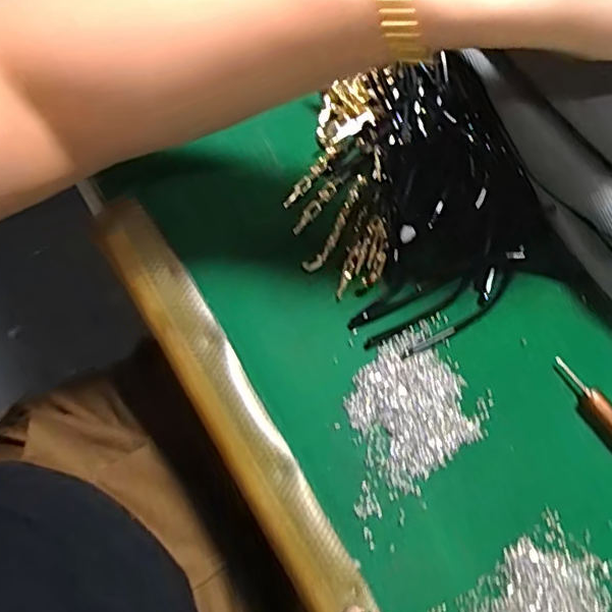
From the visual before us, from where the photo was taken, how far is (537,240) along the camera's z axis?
32.1 centimetres

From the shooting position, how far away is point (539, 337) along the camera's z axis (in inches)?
12.52

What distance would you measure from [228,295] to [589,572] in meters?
0.244

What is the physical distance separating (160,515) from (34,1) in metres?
0.330

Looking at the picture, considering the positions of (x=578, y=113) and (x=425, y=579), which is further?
(x=425, y=579)

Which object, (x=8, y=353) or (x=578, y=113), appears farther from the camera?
(x=8, y=353)

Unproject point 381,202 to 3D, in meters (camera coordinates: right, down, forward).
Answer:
(0.045, -0.060, 0.339)

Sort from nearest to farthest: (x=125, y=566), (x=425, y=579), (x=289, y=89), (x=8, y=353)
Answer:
1. (x=289, y=89)
2. (x=425, y=579)
3. (x=125, y=566)
4. (x=8, y=353)

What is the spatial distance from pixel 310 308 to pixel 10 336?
1130 mm

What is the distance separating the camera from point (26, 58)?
0.811 feet

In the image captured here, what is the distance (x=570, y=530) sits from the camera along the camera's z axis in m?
0.300

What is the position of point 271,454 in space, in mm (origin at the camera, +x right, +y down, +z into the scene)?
(-16, 79, 333)

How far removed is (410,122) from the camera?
1.100 ft

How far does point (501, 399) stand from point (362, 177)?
0.150 m

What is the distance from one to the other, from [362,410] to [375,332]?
0.043 meters

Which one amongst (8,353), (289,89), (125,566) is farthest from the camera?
(8,353)

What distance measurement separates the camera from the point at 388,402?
32.4cm

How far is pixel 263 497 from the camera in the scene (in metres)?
0.327

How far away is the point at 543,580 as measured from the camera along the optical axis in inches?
11.66

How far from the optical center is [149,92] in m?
0.253

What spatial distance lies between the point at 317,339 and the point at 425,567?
132mm

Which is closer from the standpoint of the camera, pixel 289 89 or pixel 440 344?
pixel 289 89

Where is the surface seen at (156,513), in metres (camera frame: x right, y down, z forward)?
(-0.099, 0.142, 0.444)
